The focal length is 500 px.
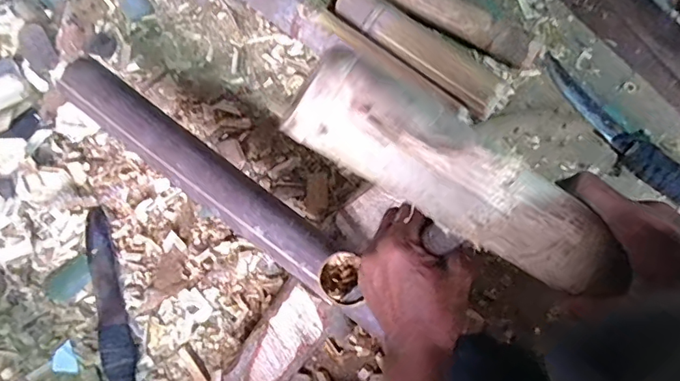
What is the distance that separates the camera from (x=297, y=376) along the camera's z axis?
1.964 ft

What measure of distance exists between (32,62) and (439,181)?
2.169 feet

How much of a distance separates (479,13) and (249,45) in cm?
32.1

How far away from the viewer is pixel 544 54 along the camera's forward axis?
0.701m

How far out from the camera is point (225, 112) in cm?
69.2

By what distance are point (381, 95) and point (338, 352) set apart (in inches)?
15.76

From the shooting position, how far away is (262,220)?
554 millimetres

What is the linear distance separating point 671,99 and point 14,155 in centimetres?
88.2

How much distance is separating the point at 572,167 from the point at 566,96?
0.103m

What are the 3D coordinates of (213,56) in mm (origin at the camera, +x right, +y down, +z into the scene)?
(-180, -192, 719)

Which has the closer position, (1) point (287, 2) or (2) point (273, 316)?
(2) point (273, 316)

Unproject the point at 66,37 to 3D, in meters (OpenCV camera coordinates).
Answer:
(-0.384, -0.215, 0.709)

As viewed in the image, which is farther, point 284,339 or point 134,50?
point 134,50

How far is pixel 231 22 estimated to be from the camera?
2.400ft

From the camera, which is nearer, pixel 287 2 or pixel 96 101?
pixel 96 101

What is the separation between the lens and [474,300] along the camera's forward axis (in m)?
0.626

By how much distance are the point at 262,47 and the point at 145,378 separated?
0.466 meters

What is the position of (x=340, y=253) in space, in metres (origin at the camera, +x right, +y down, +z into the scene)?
(0.001, 0.073, 0.575)

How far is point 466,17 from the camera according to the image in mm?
662

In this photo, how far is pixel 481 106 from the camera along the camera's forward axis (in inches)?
24.96

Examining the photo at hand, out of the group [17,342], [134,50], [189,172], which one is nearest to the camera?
[189,172]

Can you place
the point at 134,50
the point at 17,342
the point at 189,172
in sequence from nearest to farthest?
the point at 189,172, the point at 17,342, the point at 134,50

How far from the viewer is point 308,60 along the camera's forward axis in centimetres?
71.3
